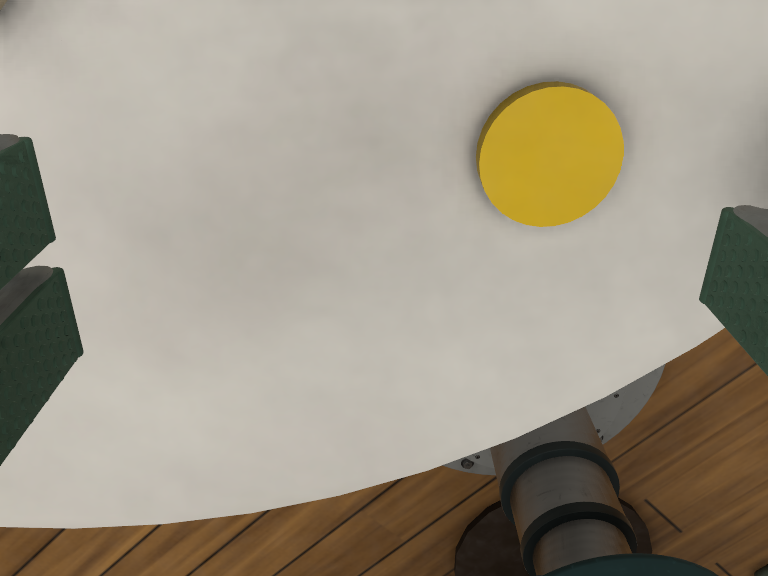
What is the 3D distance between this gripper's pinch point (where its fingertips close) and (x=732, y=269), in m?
0.084

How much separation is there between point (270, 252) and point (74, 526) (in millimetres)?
250

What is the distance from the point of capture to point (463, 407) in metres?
0.418

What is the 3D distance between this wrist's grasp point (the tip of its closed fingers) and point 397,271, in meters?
0.199

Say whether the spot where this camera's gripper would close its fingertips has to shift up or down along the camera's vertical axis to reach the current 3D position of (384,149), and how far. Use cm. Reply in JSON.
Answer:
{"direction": "up", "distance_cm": 6.0}

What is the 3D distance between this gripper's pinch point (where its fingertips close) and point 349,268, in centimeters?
19.9

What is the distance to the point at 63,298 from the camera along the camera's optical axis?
6.92 inches

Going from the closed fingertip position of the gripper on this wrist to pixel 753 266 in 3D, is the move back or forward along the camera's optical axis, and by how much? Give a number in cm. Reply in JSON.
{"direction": "back", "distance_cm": 1.9}

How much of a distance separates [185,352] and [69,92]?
5.94 inches

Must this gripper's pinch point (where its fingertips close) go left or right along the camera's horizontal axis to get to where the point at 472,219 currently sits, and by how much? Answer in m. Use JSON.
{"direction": "right", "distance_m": 0.046}

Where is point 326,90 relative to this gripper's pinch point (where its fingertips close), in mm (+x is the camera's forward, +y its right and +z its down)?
(154, -28, -85)

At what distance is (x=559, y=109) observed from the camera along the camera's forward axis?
1.062 ft

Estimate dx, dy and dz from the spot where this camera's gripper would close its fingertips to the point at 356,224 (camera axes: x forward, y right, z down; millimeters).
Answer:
(186, -15, -24)

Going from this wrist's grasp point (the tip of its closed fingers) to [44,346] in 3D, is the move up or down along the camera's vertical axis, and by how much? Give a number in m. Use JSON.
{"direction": "down", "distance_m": 0.023}

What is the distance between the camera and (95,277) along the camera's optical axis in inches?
14.69

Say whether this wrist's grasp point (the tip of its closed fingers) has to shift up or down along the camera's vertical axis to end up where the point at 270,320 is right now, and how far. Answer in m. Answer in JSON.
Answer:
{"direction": "down", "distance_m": 0.027}

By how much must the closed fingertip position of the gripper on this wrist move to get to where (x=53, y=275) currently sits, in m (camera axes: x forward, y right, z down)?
(-0.003, -0.083, 0.006)

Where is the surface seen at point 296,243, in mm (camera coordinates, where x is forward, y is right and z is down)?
(366, -46, -24)

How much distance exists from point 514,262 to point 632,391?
1020 millimetres

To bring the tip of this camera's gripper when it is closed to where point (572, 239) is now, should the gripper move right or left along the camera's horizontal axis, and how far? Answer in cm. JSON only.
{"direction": "right", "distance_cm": 10.0}
